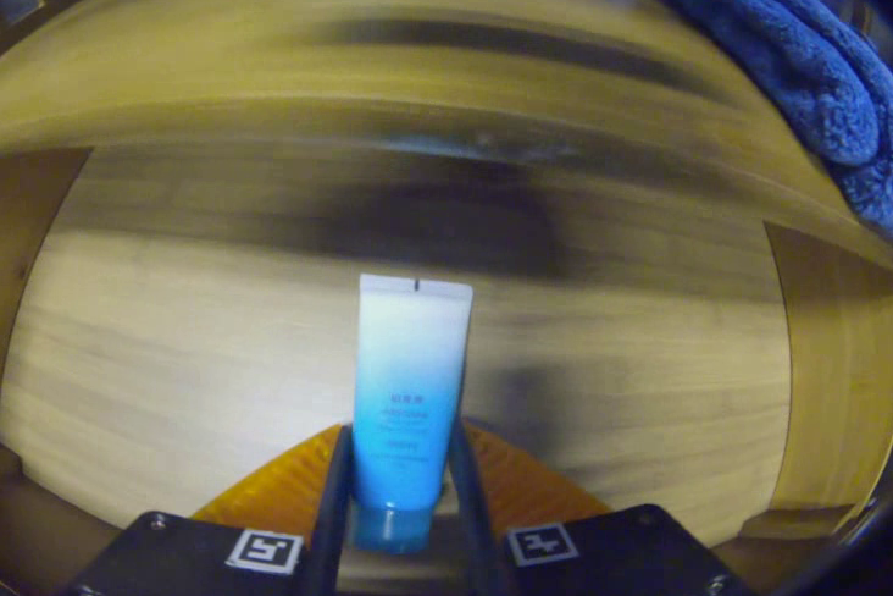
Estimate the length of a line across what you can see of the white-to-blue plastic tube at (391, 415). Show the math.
Actual size ≈ 3.3 cm
Edge pixels: (353, 412), (453, 421)
Size in the image = √((453 - 353)² + (421 - 412)²) = 100 px
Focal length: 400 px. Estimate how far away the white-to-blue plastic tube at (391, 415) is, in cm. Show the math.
Depth = focal length × actual size / size in the image = 400 × 3.3 / 100 = 13.2 cm
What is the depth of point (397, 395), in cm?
12.2
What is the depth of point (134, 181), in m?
0.205
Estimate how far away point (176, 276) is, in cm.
18.1
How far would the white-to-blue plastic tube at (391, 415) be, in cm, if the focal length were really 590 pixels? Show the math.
Depth = focal length × actual size / size in the image = 590 × 3.3 / 100 = 19.5 cm
